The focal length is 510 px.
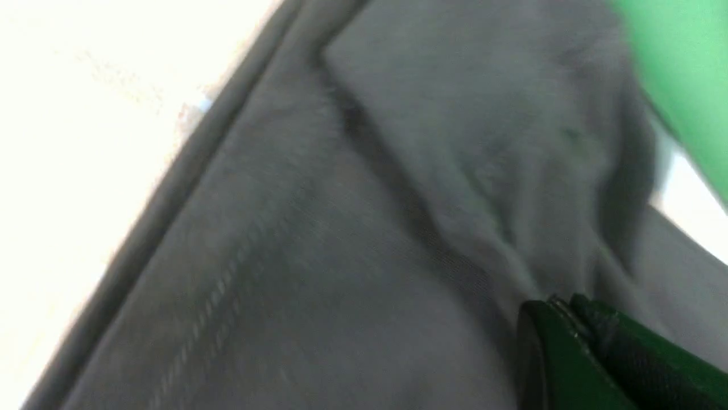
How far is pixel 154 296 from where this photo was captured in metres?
0.101

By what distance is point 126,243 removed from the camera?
0.099 metres

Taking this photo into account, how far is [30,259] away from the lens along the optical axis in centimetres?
9.1

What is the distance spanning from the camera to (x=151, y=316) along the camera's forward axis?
0.101 meters

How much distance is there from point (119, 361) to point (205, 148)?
0.044m

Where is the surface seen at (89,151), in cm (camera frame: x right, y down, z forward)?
(-5.0, -1.1, 9.3)

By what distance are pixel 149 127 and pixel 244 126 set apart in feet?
0.062

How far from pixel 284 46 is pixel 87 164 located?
0.150 ft

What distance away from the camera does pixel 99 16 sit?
0.090 m

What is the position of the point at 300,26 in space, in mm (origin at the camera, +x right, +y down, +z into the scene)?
(-14, -40, 112)

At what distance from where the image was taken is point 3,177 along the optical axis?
0.086 metres

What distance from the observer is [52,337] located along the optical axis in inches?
3.72

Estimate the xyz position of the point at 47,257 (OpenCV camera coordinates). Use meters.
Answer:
(-0.057, 0.008, 0.092)

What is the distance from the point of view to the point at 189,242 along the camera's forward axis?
0.343 ft

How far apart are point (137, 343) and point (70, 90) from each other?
48 millimetres

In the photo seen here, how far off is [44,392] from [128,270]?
0.026 metres

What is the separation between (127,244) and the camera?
0.324 feet

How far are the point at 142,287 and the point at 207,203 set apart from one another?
0.020 meters
